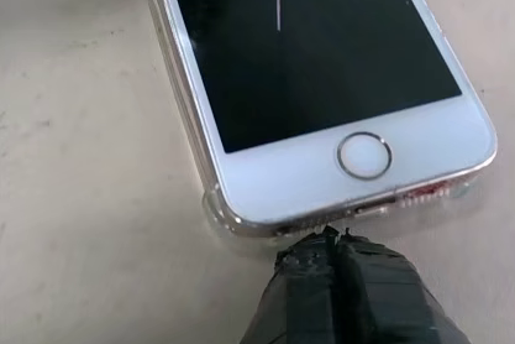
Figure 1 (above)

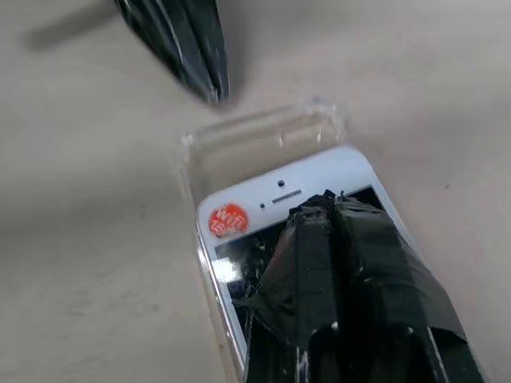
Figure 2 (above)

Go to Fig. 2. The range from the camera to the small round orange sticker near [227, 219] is 0.114 meters.
